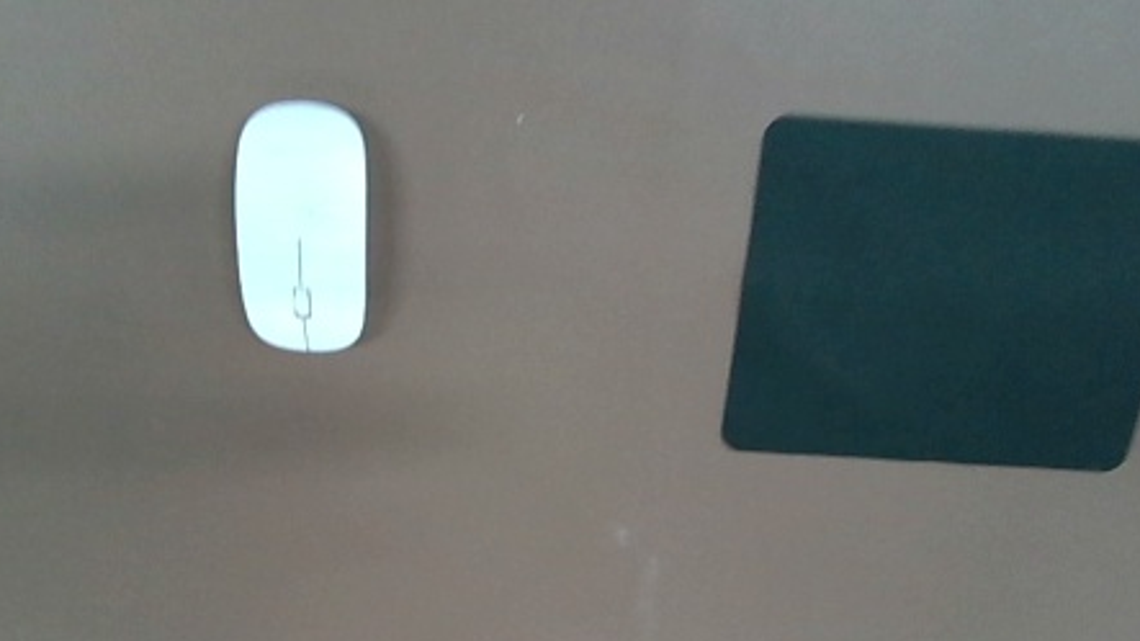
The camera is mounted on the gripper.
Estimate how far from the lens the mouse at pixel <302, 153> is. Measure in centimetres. About 43.5 centimetres.
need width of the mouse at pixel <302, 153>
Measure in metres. About 0.057 metres.
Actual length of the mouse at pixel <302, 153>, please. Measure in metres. About 0.112 metres.
